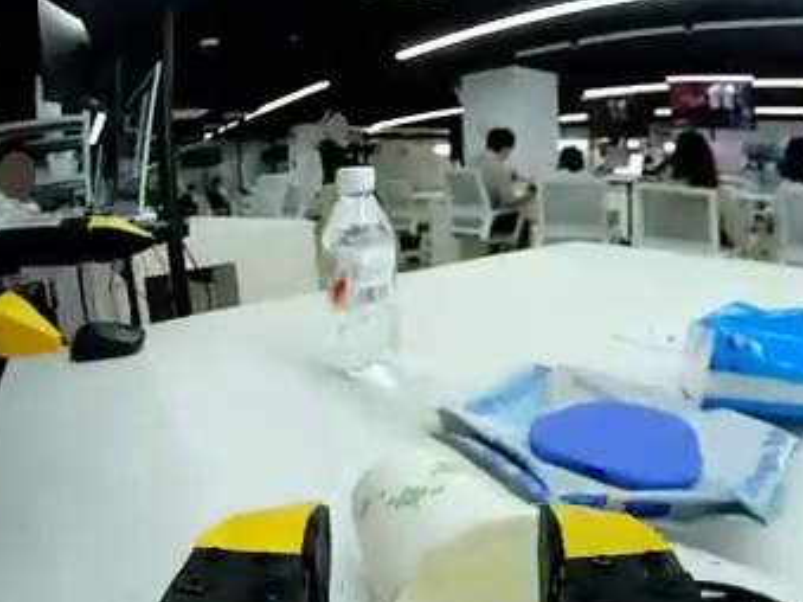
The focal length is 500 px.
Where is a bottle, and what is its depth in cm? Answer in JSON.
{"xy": [356, 240], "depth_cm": 40.7}
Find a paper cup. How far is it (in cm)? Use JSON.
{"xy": [444, 536], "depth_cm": 13.5}
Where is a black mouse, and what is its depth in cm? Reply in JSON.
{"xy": [103, 337], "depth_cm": 47.9}
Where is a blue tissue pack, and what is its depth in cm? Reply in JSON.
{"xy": [564, 432], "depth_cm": 28.6}
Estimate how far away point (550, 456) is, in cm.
26.8
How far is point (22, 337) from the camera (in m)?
0.17
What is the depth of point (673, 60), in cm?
424.9
